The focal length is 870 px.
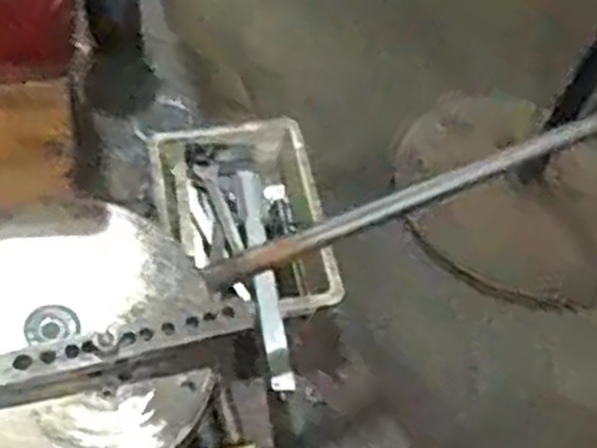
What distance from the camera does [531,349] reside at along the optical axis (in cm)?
160.3

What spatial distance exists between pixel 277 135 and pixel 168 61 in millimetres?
166

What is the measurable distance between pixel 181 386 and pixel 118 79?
42.5cm

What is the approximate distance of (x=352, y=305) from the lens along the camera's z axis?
1461 millimetres

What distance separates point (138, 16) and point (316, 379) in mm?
384

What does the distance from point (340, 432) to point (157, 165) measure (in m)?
0.247

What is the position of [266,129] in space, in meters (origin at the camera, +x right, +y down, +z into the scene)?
(-0.028, -0.079, 0.738)

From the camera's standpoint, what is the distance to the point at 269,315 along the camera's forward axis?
2.023 feet

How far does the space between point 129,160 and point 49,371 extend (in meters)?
0.329

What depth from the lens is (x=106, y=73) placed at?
0.817 metres

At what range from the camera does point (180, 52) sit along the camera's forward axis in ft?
2.739

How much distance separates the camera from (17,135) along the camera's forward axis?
61.9cm

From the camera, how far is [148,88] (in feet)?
2.748

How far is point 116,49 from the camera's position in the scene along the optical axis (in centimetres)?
81.4

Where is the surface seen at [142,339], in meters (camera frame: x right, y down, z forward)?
(-0.087, 0.065, 0.482)

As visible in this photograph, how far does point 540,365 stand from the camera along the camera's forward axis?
160.1 cm

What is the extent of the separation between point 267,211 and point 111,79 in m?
0.228

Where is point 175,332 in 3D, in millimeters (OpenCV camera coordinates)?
(-69, 61, 487)
